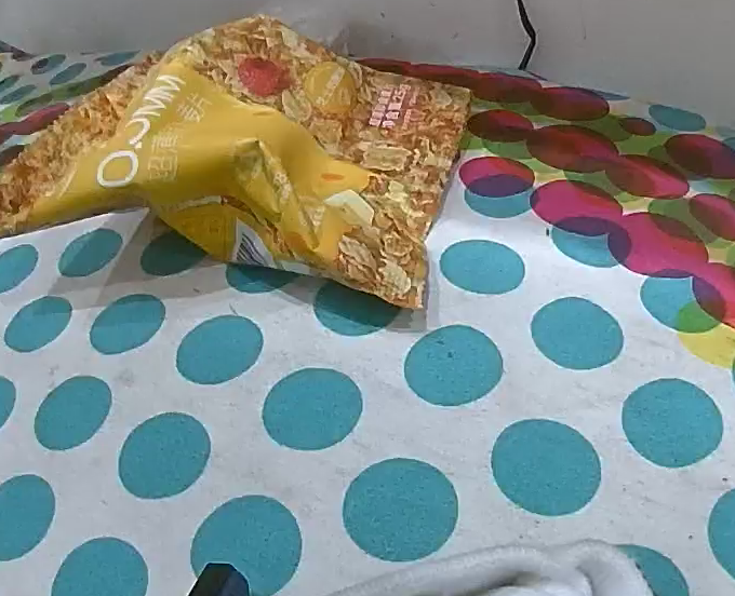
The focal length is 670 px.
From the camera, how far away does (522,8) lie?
0.874ft

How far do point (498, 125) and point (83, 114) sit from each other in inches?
5.89

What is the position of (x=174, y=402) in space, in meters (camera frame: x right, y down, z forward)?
(-0.049, 0.025, 0.163)

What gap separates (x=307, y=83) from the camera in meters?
0.221

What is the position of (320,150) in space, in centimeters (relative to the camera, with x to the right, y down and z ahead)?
(-1.5, -4.6, 20.2)

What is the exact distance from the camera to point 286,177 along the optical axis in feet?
0.558

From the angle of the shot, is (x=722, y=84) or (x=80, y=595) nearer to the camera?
(x=80, y=595)

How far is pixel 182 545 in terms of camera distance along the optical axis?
0.434 feet

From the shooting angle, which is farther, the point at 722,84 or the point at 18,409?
the point at 722,84

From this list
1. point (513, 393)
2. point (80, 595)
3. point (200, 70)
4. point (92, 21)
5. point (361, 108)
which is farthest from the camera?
point (92, 21)

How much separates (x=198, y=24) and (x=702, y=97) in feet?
0.866

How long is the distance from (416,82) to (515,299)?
0.359 ft

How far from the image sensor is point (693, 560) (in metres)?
0.115

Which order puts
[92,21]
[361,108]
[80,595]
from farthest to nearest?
[92,21] > [361,108] > [80,595]

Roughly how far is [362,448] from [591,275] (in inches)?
3.27

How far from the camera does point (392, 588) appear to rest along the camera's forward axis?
86 millimetres

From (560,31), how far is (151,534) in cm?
25.0

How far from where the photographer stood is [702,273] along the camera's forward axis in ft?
0.581

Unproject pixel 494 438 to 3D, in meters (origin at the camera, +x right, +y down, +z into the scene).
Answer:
(0.028, 0.031, 0.144)

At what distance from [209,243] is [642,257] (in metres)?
0.128

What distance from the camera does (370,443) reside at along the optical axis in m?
0.147

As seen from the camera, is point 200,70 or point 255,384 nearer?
point 255,384

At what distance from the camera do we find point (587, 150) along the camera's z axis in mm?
231
